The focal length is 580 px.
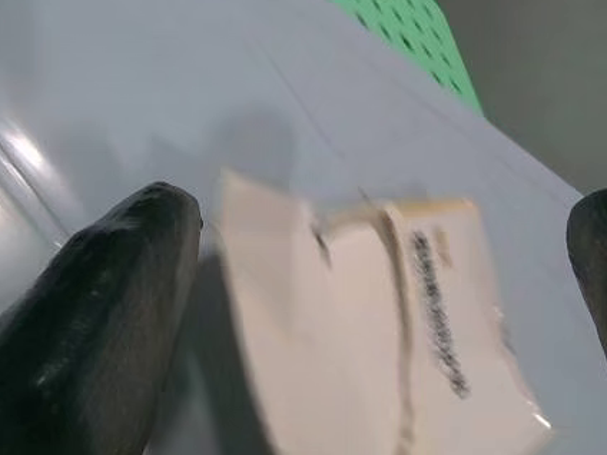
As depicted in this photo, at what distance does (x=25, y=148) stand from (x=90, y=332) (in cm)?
9.2

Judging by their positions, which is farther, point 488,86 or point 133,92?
point 488,86

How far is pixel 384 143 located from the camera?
0.830 ft

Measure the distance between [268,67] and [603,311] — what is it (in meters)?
0.157

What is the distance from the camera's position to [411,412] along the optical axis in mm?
178

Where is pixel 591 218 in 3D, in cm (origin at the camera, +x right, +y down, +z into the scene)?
(4.8, -0.2, 9.4)

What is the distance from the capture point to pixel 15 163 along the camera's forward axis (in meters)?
0.137

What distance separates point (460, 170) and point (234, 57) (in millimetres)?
141

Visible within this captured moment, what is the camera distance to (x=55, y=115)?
148mm

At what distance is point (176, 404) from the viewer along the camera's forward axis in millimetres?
139

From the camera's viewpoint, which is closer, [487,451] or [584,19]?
[487,451]

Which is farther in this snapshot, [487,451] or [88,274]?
[487,451]

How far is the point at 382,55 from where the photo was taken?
0.281 metres

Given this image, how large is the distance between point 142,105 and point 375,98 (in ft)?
0.415

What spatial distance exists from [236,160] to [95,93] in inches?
1.87

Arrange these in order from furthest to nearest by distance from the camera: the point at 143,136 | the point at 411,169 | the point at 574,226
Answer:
the point at 411,169 > the point at 143,136 > the point at 574,226

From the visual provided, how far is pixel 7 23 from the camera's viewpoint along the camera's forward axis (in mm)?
148

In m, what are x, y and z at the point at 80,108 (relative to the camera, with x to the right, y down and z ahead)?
(-0.059, -0.032, 0.154)

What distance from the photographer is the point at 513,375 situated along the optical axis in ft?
0.744

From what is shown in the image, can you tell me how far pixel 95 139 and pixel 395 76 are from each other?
17.2 centimetres

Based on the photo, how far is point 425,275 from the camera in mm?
204

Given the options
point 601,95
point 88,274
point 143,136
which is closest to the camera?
point 88,274

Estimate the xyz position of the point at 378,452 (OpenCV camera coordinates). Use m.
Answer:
(0.020, 0.059, 0.157)
